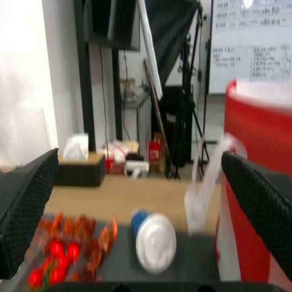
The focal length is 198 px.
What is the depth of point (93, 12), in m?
0.846
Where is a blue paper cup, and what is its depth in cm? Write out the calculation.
Location: (154, 239)
Endpoints: (135, 244), (176, 236)
Size in the image = sqrt((176 - 135)**2 + (244 - 236)**2) = 42 px
Real size ~ 8.8 cm
Depth = focal length * real size / size in the image = 198 * 8.8 / 42 = 41.5 cm
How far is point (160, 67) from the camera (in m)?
1.210
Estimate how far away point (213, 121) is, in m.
2.697
